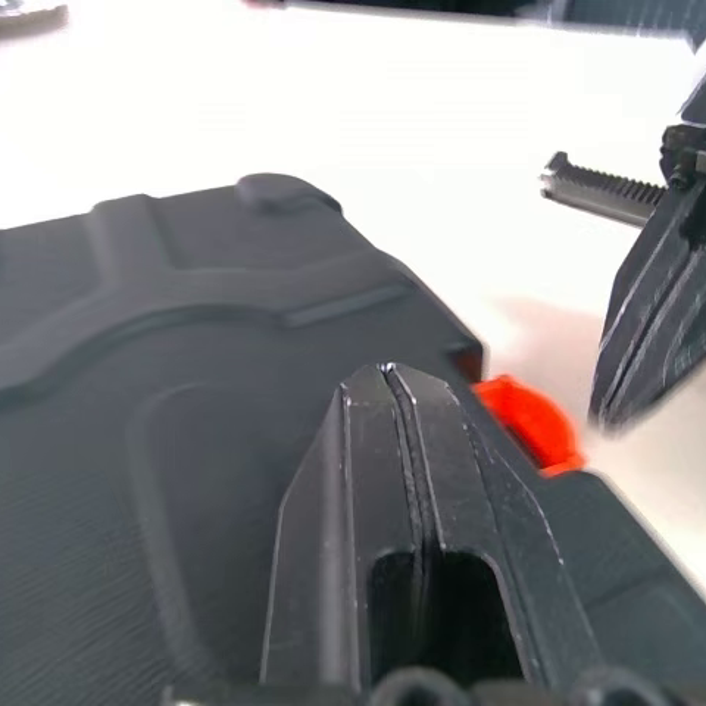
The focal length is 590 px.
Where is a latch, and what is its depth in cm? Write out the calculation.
Position in the image: (524, 419)
Endpoints: (496, 376), (577, 469)
Size in the image = sqrt((577 - 496)^2 + (469 - 376)^2) = 123 px
Actual size: about 2.6 cm
Distance = focal length * actual size / size in the image = 590 * 2.6 / 123 = 12.5 cm
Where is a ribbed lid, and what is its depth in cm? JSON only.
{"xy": [90, 441], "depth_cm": 11.9}
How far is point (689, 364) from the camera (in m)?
0.136
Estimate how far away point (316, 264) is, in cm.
16.7
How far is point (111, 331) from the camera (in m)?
0.142
